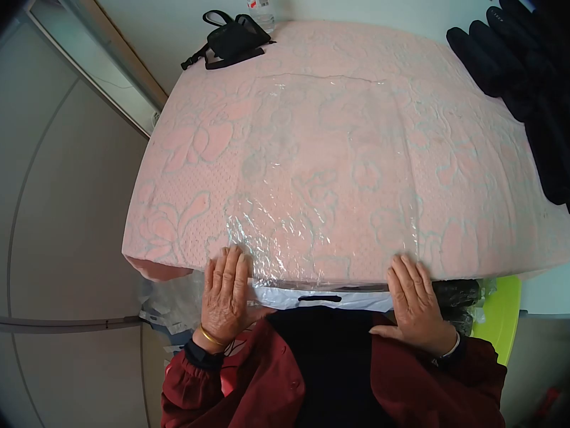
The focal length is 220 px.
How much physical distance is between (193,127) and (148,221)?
0.727ft

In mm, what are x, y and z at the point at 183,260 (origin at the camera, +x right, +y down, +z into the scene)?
(-173, 77, 340)

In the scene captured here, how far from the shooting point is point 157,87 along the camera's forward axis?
0.78 meters

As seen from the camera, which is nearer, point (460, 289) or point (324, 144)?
point (324, 144)

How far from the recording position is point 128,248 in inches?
14.09

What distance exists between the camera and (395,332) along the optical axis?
0.908 feet

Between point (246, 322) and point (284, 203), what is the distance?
207 mm

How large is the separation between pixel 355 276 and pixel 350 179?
155 millimetres

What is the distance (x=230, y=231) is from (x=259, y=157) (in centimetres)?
13.7

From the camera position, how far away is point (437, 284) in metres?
0.61

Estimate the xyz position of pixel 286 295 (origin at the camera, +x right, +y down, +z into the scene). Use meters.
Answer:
(0.003, 0.124, 0.318)

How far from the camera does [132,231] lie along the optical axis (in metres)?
0.37

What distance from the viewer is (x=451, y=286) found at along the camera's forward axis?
0.59 meters

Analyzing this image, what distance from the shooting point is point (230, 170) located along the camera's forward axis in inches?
14.93

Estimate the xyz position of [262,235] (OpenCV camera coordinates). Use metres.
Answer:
(-0.035, 0.033, 0.335)

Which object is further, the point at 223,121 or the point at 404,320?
the point at 223,121

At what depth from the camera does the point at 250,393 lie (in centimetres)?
22.9

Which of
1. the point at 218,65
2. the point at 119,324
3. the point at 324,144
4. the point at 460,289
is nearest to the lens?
the point at 324,144

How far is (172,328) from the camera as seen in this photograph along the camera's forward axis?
862 millimetres

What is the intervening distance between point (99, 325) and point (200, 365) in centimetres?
92.3

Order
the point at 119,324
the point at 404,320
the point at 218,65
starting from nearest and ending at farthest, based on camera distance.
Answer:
1. the point at 404,320
2. the point at 218,65
3. the point at 119,324

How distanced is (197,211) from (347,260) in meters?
0.26
